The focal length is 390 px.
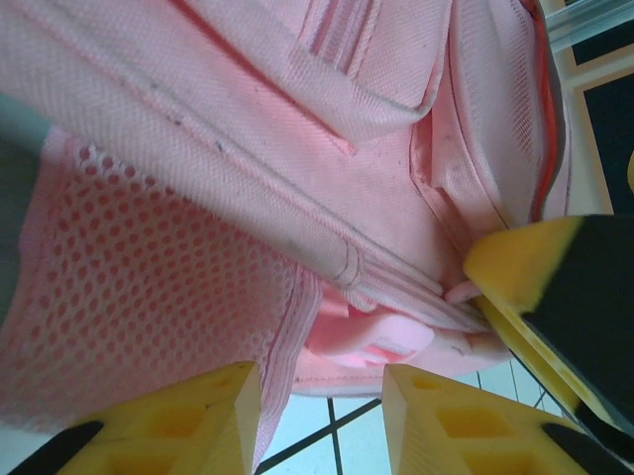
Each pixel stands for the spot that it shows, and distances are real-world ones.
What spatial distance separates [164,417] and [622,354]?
114 mm

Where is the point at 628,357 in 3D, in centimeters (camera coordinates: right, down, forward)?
(8.2, 3.1, 10.2)

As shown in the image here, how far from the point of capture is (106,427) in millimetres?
62

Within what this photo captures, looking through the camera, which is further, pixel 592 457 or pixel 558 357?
pixel 558 357

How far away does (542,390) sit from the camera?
484mm

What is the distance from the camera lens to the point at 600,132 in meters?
0.581

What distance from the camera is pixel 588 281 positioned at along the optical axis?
0.374 ft

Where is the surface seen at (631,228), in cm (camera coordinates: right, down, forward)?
(9.1, -0.3, 11.2)

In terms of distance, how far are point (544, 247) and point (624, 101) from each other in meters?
0.614

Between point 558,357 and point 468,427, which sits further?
point 558,357

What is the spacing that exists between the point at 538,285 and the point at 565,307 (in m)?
0.010

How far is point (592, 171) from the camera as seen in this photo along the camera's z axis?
0.585m

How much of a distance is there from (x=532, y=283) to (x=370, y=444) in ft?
0.420

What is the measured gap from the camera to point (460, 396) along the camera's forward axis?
0.240ft

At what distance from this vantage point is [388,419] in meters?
0.089

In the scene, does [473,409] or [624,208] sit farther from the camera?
[624,208]

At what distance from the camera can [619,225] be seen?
0.114 meters

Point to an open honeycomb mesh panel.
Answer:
(130, 287)
